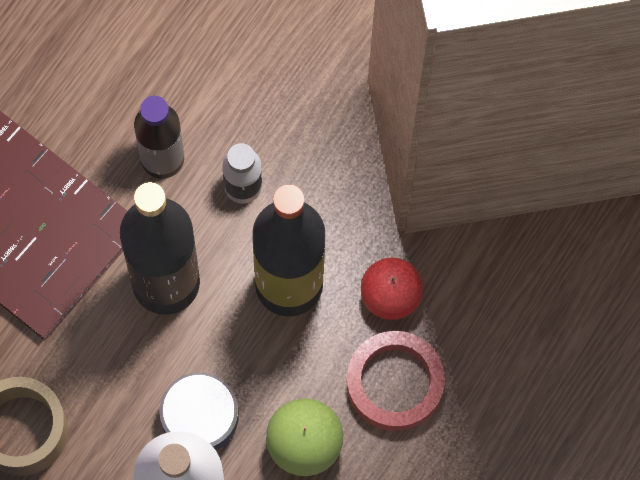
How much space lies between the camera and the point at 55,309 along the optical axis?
2475 mm

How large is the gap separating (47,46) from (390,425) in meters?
0.596

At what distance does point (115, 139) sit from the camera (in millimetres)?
2552

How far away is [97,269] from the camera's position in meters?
2.490

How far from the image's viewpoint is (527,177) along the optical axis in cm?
240.6

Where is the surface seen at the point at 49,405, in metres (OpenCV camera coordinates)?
(-0.291, 0.178, 2.413)

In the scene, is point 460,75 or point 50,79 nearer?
point 460,75

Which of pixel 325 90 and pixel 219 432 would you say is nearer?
pixel 219 432

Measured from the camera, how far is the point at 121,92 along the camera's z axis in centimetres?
256.9

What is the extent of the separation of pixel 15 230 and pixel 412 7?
0.655 m

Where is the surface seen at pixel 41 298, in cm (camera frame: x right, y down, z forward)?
(-30.8, 6.5, 247.9)

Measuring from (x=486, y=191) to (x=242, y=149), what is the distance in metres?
0.269

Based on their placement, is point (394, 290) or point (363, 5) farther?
point (363, 5)

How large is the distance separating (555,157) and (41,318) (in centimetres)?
59.2

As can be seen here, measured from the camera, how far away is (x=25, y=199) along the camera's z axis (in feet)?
8.244

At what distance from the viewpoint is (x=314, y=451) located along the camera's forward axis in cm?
237.6

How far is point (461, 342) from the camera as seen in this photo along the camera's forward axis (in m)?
2.486
